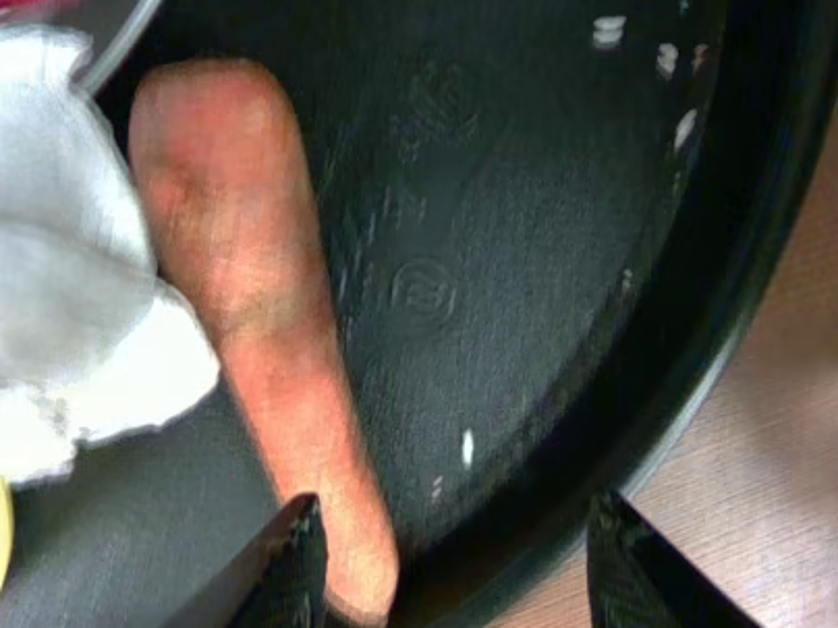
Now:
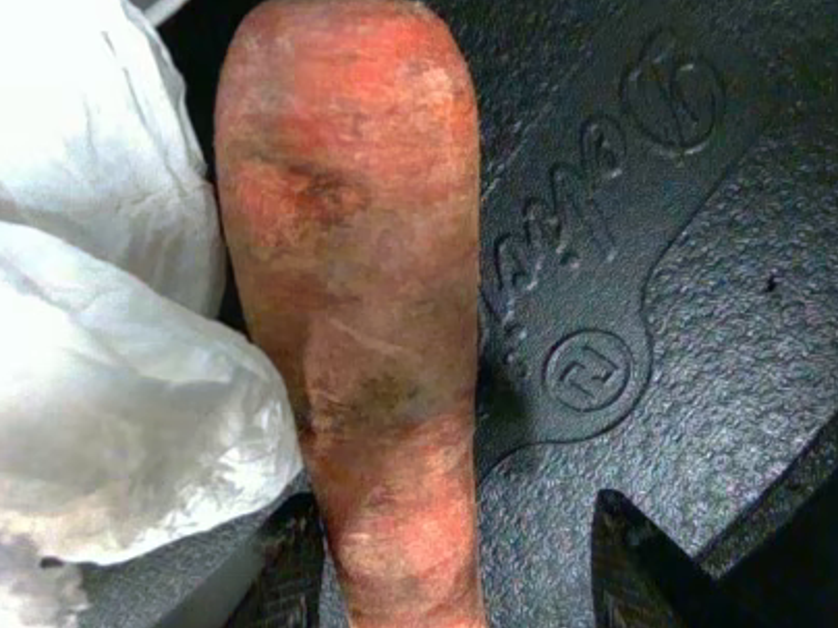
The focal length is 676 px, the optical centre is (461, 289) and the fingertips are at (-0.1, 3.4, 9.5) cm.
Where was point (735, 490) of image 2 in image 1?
[545, 359]
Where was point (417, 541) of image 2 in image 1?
[302, 405]
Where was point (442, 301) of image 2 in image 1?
[287, 240]
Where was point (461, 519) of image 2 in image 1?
[334, 386]
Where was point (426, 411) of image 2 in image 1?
[289, 313]
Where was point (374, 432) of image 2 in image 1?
[258, 328]
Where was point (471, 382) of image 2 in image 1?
[322, 294]
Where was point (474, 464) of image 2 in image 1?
[342, 352]
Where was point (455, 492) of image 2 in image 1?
[323, 369]
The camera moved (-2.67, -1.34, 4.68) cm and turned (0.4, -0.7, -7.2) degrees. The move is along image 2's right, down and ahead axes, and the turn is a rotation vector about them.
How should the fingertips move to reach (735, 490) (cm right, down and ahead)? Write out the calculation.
Same point in image 1: (545, 359)
Lens distortion: small
With the camera's turn undone = (545, 359) rotated by (-0.4, 0.7, 7.2) degrees = (544, 374)
Shift in x = 544 - 735 = -191 px
Pixels from centre = 544 - 461 = 83 px
Depth = (focal length * move right - pixels from centre * move ahead) / shift = (676 * (-2.67) - 83 * 4.68) / (-191) = (-1804.92 - 388.44) / (-191) = -2193.36 / (-191) = 11.5 cm
Right of the camera = (x - centre x) * depth / focal length = (735 - 461) * 11.5 / 676 = 4.7 cm
Down from the camera = (y - centre y) * depth / focal length = (490 - 289) * 11.5 / 676 = 3.4 cm
From the fingertips = (right, down, depth) - fingertips = (4.7, 3.4, 11.5) - (-0.1, 3.4, 9.5) = (4.8, 0.0, 2.0) cm
Between the fingers? no
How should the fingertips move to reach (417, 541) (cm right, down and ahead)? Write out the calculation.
Same point in image 1: (302, 405)
Lens distortion: small
With the camera's turn undone = (302, 405) rotated by (-0.4, 0.7, 7.2) degrees = (297, 389)
Shift in y = 389 - 541 = -152 px
Pixels from centre = 389 - 289 = 100 px
Depth = (focal length * move down - pixels from centre * move ahead) / shift = (676 * (-1.34) - 100 * 4.68) / (-152) = (-905.84 - 468) / (-152) = -1373.84 / (-152) = 9.0 cm
Right of the camera = (x - centre x) * depth / focal length = (417 - 461) * 9.0 / 676 = -0.6 cm
Down from the camera = (y - centre y) * depth / focal length = (541 - 289) * 9.0 / 676 = 3.4 cm
From the fingertips = (right, down, depth) - fingertips = (-0.6, 3.4, 9.0) - (-0.1, 3.4, 9.5) = (-0.5, 0.0, -0.5) cm
Between the fingers? yes
